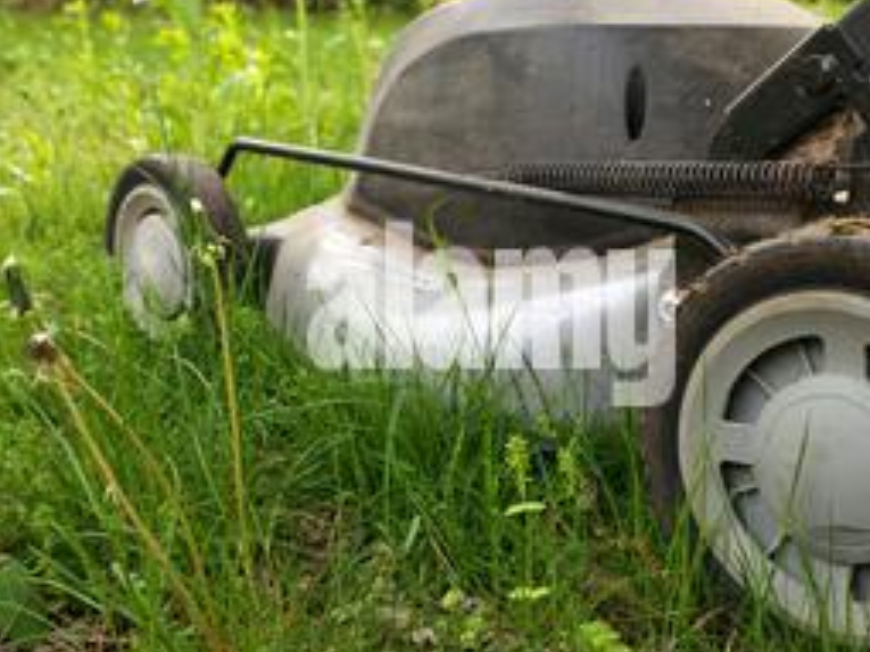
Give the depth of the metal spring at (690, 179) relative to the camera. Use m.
Roughly 0.979 m.
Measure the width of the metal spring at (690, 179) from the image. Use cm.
About 1.7 cm across.
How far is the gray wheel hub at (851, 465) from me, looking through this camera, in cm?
It's 84.7 cm away.
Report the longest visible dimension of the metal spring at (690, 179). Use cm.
Roughly 17.0 cm.
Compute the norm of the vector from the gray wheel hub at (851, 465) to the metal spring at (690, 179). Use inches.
Estimated: 7.8 in.
